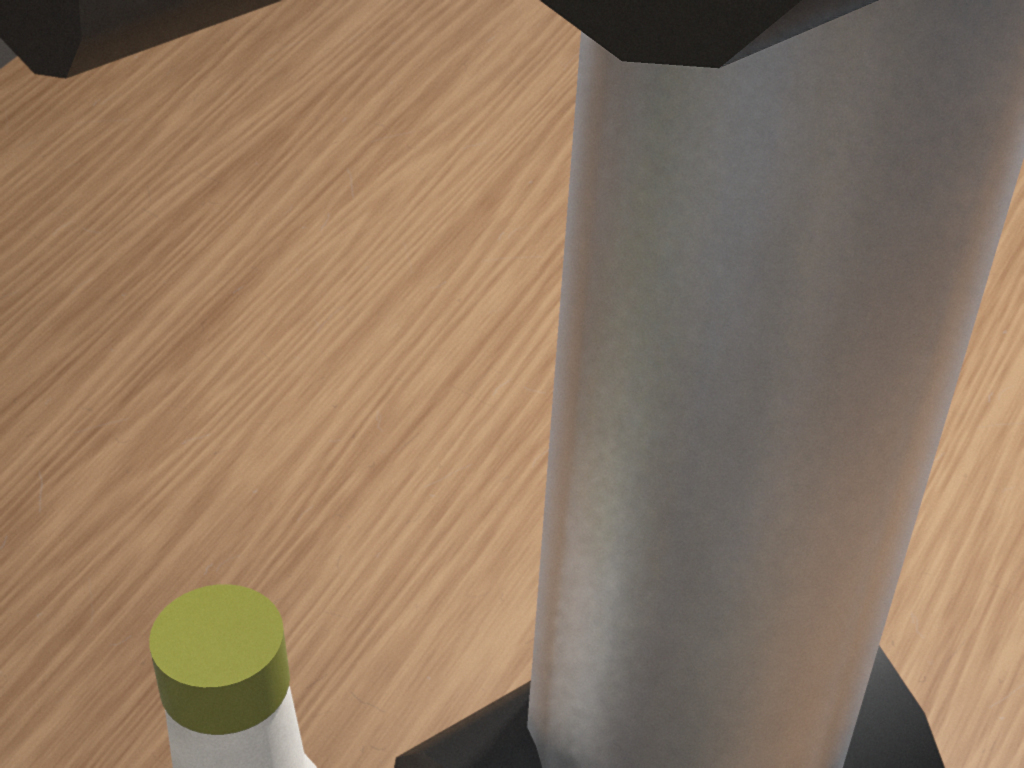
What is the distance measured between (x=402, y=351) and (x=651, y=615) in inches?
18.16

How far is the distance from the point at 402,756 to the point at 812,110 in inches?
10.44

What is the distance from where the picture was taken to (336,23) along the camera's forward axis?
3.444ft

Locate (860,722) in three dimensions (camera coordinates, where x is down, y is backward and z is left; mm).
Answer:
(88, -495, -90)

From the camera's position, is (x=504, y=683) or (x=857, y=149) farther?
(x=504, y=683)

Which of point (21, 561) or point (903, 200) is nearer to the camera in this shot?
point (903, 200)

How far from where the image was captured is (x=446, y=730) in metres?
0.515

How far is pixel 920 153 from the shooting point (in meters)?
0.305

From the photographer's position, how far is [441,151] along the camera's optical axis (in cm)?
96.0

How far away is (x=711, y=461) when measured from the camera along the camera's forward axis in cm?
35.9

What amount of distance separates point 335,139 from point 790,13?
73.5 centimetres

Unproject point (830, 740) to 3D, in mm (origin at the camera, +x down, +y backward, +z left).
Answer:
(83, -443, -74)

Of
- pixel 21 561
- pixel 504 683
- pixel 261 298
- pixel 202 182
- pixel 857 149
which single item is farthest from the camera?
pixel 202 182

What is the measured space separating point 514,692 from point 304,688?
205 mm

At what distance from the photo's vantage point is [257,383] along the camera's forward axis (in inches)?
32.85

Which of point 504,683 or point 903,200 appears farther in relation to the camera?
point 504,683

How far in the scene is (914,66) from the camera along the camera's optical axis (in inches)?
11.45

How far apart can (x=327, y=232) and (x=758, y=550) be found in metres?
0.564

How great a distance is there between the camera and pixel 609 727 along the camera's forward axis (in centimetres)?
43.3

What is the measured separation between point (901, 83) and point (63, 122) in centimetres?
75.3

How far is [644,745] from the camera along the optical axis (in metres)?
0.432

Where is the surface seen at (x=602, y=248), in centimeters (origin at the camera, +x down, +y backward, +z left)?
(-2.4, -34.5, -1.6)

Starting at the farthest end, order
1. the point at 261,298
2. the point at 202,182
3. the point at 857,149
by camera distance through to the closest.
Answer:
1. the point at 202,182
2. the point at 261,298
3. the point at 857,149
